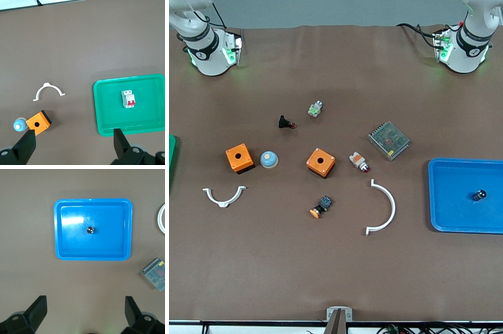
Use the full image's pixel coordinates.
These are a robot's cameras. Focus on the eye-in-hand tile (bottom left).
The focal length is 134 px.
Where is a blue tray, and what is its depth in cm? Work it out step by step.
Pixel: (93, 256)
Opposite edges: (54, 229), (131, 229)
Apparent span = 131 - 54 = 77 px
Actual span ≈ 33.6 cm
Distance = focal length × actual span / apparent span = 134 × 33.6 / 77 = 58.5 cm
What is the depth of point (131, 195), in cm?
57.3
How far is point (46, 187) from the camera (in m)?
0.58
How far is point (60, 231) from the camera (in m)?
0.61
